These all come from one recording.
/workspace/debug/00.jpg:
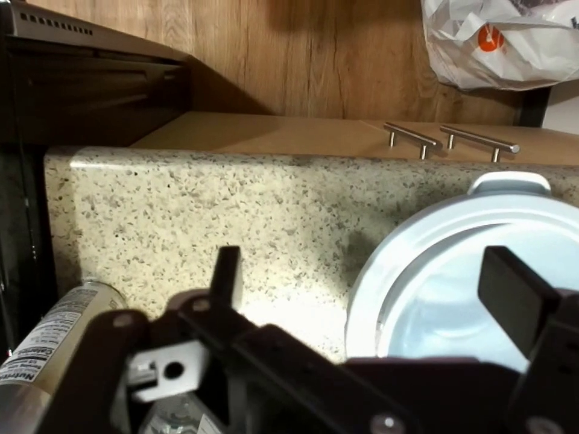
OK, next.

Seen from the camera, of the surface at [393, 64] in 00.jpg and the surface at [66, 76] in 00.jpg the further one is the surface at [393, 64] in 00.jpg.
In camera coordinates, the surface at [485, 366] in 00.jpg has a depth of 9.7 cm.
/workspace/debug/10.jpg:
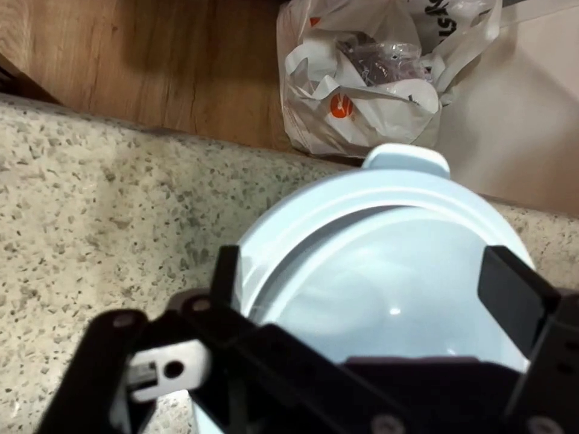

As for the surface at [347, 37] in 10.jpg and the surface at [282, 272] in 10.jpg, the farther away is the surface at [347, 37] in 10.jpg.
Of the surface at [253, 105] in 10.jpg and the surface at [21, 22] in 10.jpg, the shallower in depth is the surface at [21, 22] in 10.jpg.
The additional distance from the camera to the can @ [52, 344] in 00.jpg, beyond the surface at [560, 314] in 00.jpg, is 16.0 cm.
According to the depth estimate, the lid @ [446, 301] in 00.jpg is 36.1 cm from the camera.
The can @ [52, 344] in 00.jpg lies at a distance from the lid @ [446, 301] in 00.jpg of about 28.9 cm.
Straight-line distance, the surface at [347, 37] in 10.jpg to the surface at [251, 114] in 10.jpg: 36.9 cm.
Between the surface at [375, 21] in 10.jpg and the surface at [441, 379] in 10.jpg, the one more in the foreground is the surface at [441, 379] in 10.jpg.
